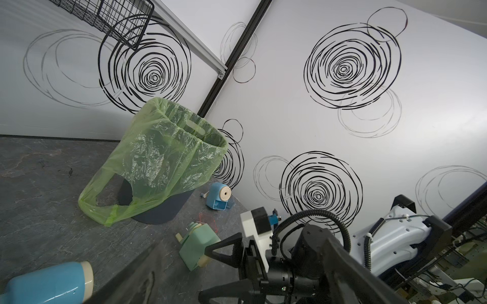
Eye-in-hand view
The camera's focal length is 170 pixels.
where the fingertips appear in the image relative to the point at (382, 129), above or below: below
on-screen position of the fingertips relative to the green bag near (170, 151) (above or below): below
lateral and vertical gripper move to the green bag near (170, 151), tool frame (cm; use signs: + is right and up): (-13.5, -5.3)
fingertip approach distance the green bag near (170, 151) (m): 0.225
